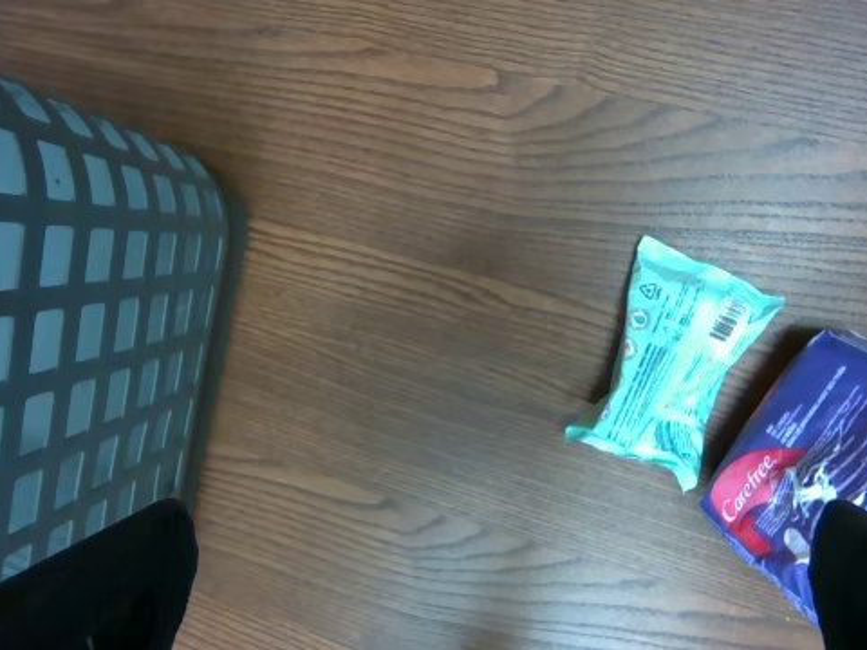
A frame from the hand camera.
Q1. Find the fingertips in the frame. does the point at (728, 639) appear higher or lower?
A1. lower

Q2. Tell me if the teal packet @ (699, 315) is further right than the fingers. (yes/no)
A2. yes

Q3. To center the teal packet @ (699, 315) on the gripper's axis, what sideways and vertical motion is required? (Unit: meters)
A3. right: 0.116m; down: 0.065m

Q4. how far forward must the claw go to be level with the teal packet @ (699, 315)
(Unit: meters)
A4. 0.226m

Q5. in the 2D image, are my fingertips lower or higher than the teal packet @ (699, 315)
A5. lower

